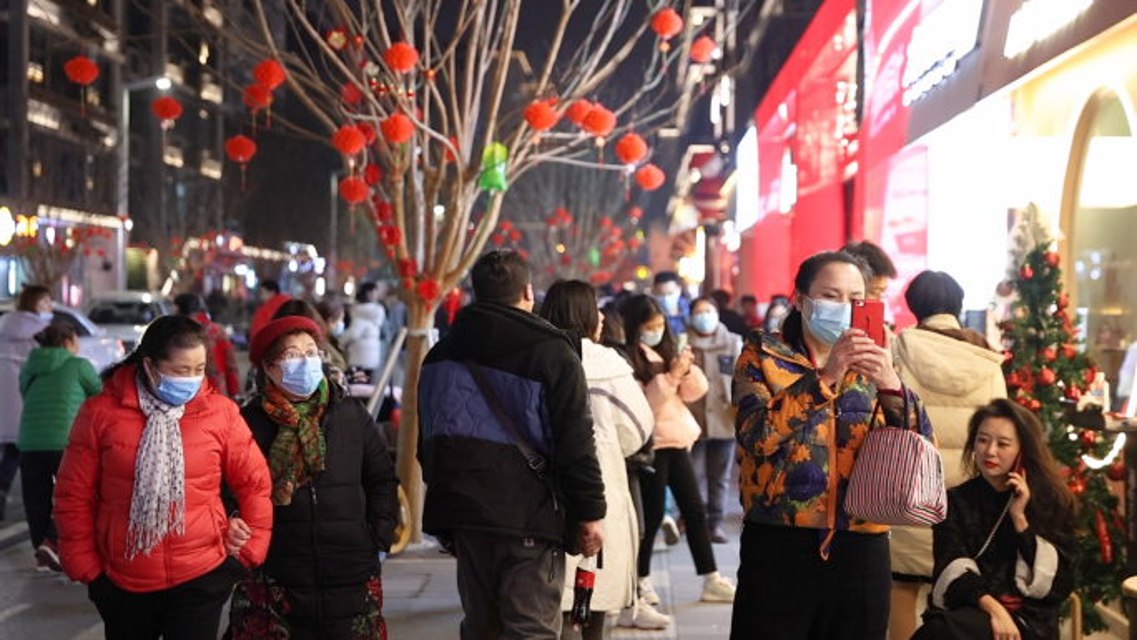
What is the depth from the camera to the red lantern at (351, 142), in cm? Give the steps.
Edge pixels: (338, 128), (360, 152)
Real span across the view ≈ 23.7 cm
Span in the image = √((360 − 338)² + (152 − 128)²) = 33 px
Focal length ≈ 1380 px
Depth = focal length × real span ÷ span in the image = 1380 × 23.7 ÷ 33 = 991.1 cm
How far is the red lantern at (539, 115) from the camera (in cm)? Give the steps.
Edge pixels: (532, 101), (550, 129)
Real span across the view ≈ 24.0 cm
Span in the image = √((550 − 532)² + (129 − 101)²) = 33 px
Depth = focal length × real span ÷ span in the image = 1380 × 24.0 ÷ 33 = 1003.6 cm
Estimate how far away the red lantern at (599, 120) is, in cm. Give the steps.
Edge pixels: (608, 109), (591, 135)
Real span across the view ≈ 24.0 cm
Span in the image = √((608 − 591)² + (135 − 109)²) = 31 px
Depth = focal length × real span ÷ span in the image = 1380 × 24.0 ÷ 31 = 1068.4 cm
